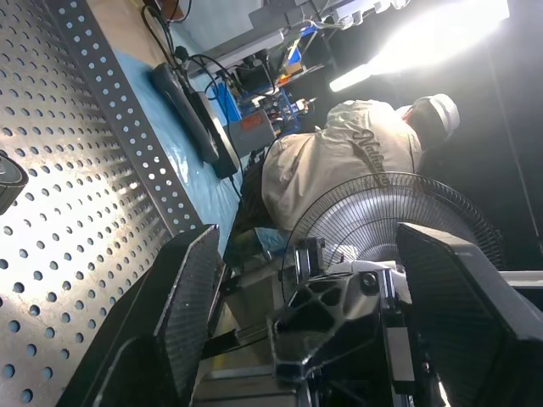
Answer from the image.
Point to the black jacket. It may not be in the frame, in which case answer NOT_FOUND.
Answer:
NOT_FOUND
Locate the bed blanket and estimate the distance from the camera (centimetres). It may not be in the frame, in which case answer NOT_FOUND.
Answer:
NOT_FOUND
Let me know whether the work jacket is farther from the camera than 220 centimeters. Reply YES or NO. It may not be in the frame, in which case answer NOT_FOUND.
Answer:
NO
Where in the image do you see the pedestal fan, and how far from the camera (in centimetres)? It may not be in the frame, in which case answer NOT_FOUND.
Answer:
<382, 213>, 81.2 centimeters
